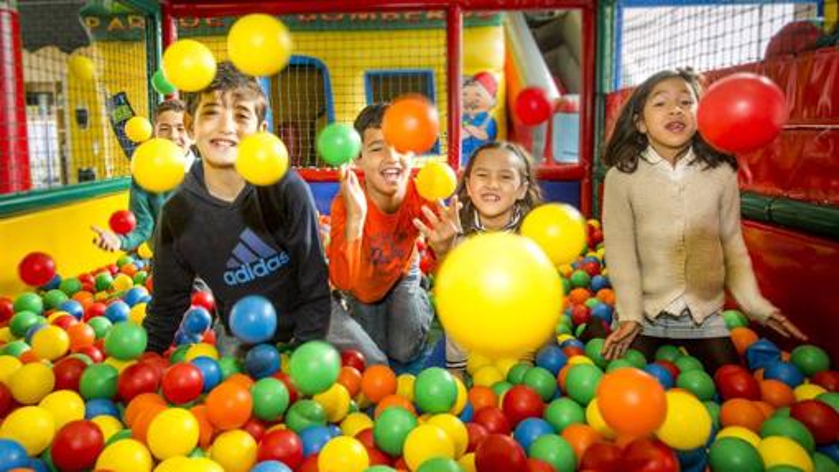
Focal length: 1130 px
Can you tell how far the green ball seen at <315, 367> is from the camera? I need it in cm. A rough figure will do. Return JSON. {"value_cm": 130}
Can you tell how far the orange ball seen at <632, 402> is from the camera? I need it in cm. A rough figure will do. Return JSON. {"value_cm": 112}
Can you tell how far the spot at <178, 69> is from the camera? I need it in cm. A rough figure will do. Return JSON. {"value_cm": 133}
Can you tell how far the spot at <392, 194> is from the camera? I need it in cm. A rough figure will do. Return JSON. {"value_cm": 179}
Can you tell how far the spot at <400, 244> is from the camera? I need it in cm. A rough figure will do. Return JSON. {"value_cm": 182}
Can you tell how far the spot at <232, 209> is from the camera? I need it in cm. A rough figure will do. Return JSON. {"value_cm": 154}
